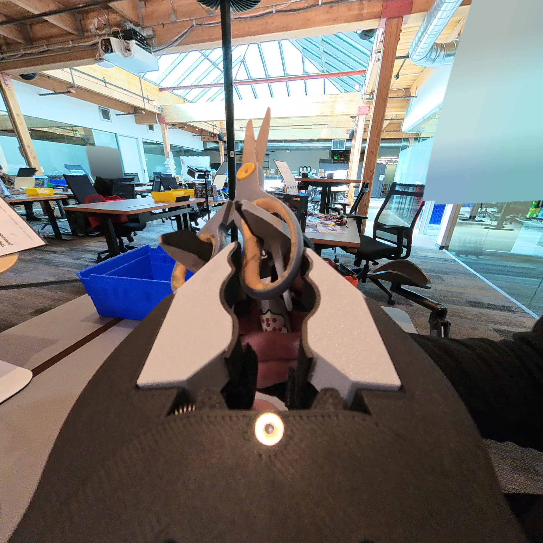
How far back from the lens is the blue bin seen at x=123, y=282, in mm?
420
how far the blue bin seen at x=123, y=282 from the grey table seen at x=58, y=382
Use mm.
171
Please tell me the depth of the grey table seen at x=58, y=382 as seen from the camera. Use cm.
33
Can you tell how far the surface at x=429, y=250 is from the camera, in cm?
361
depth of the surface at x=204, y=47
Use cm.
358
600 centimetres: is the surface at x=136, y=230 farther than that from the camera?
No.
